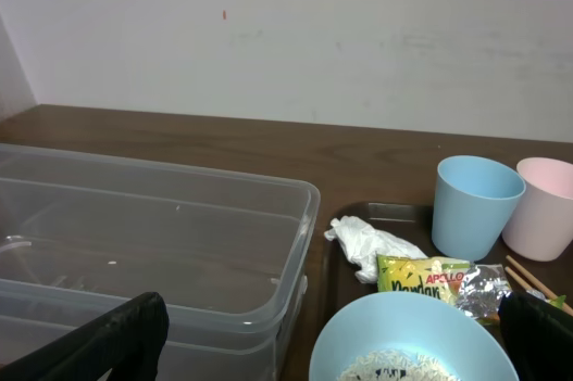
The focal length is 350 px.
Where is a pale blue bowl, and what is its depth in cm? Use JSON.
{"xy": [405, 321], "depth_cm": 24.3}
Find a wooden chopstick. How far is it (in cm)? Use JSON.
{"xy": [525, 272], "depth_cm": 32.6}
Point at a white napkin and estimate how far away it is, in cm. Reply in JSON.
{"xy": [366, 241], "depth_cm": 31.8}
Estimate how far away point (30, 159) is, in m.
0.294
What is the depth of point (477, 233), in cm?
31.5
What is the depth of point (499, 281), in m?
0.300
